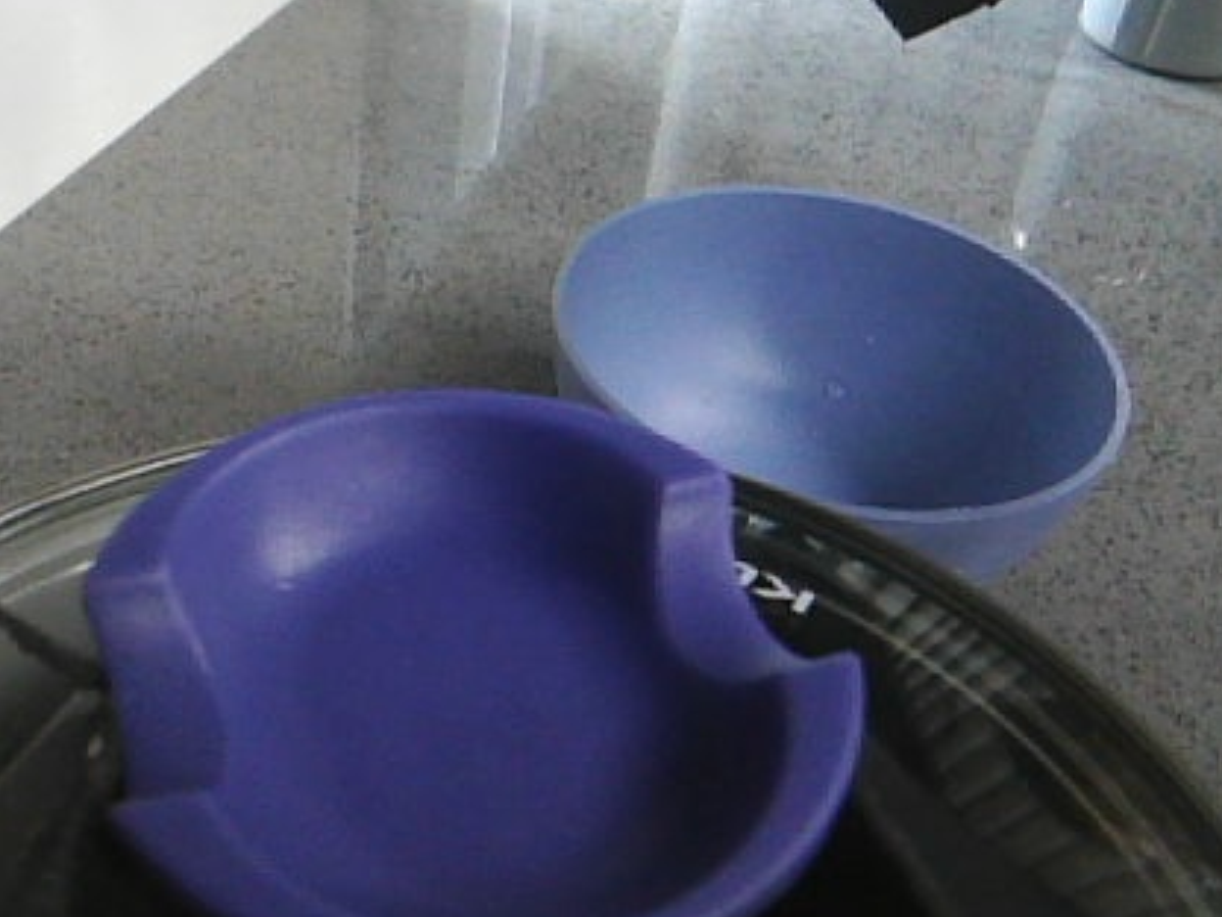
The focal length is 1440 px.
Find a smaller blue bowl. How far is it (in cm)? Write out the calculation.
Position in the image: (474, 736)
Opposite edges: (126, 738), (793, 656)
Apparent size = √((793 - 126)² + (738 - 656)²) = 672 px
Real size ≈ 4.9 cm
Distance = focal length · real size / apparent size = 1440 · 4.9 / 672 = 10.5 cm
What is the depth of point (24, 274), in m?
0.49
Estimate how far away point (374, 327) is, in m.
0.48
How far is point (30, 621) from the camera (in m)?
0.18
